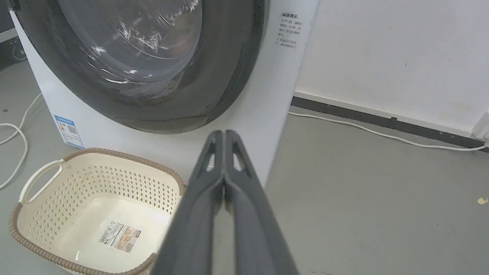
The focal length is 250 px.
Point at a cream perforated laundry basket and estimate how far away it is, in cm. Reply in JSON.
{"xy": [91, 223], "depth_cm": 60.2}
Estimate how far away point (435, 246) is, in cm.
60.0
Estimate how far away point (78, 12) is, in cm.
48.2
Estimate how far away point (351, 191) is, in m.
0.721
